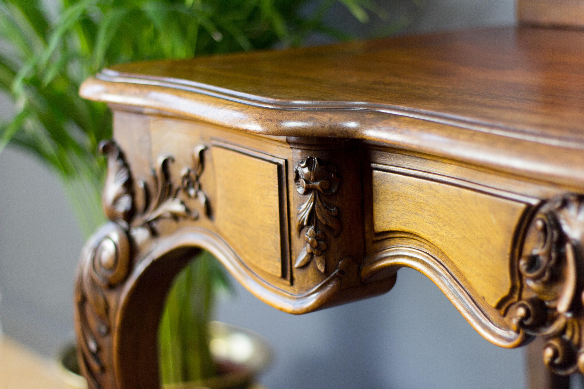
Input: How do the recessed drawer panel at (x=253, y=207) and the carved corner ornament at (x=316, y=209) compare in size? Which is bigger? Format: JSON
Output: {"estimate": "recessed drawer panel"}
Input: Does a 10mm opening suffice to grasp the carved corner ornament at (x=316, y=209) across its width? Format: JSON
Output: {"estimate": false}
